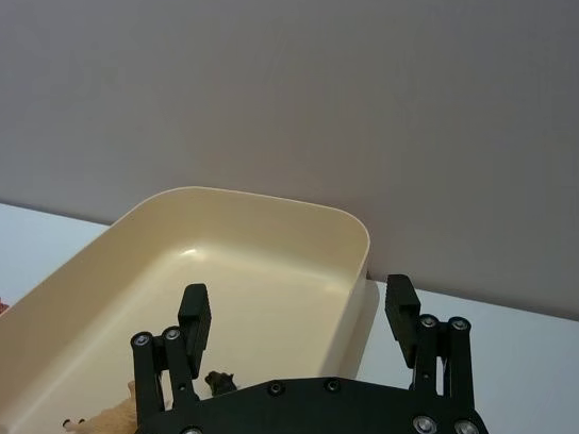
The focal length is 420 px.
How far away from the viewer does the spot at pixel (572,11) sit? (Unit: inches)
about 9.0 inches

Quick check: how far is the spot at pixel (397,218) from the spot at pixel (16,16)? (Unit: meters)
about 0.411 meters

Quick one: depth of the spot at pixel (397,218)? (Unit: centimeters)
about 36.8 centimeters

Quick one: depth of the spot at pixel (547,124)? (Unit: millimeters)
about 271 millimeters

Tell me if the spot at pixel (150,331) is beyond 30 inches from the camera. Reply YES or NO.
NO

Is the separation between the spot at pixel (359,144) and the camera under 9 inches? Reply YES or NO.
NO

